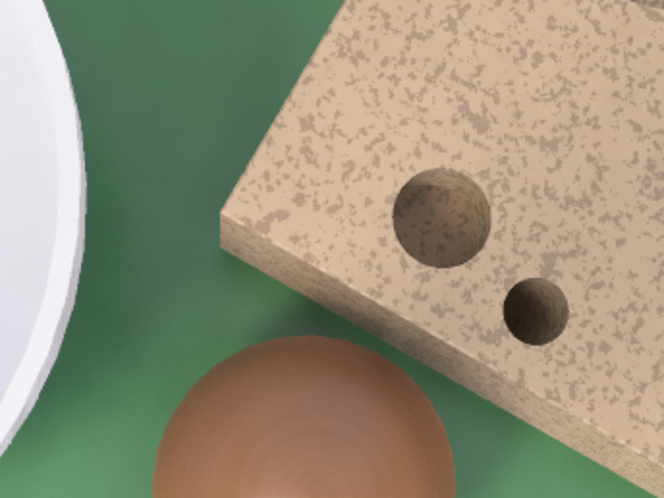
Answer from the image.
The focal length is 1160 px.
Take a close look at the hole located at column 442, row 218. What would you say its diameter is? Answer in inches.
0.7 in

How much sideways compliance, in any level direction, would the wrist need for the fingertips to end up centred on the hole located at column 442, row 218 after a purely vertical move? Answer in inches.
2.7 in

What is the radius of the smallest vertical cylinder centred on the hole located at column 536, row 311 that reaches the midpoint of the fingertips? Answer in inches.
2.4 in

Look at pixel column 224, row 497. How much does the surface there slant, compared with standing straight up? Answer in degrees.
55°

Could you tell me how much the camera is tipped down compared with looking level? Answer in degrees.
81°

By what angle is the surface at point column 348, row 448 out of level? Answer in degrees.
22°

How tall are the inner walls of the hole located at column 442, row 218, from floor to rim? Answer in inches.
0.6 in

